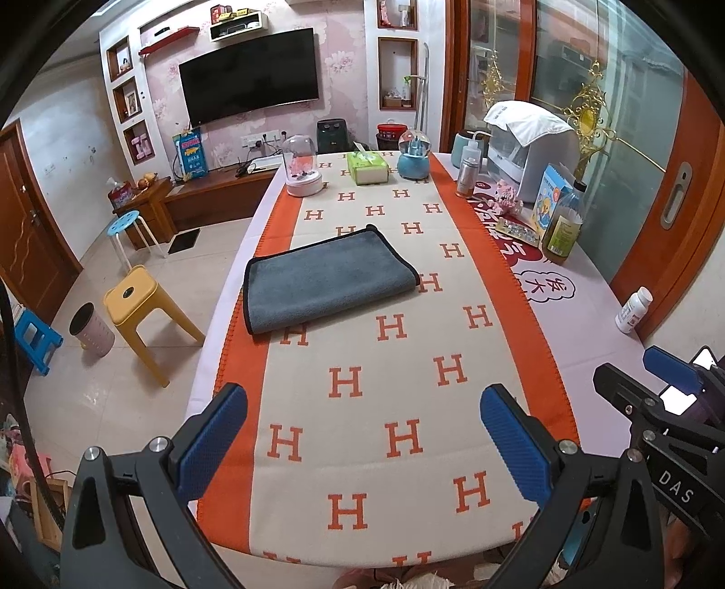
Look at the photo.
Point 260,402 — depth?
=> approx. 350 mm
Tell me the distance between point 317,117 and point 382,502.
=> approx. 2340 mm
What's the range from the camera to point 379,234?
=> approx. 541 mm
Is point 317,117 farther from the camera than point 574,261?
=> yes
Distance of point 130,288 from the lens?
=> approx. 960 mm
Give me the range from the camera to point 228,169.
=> approx. 1957 mm
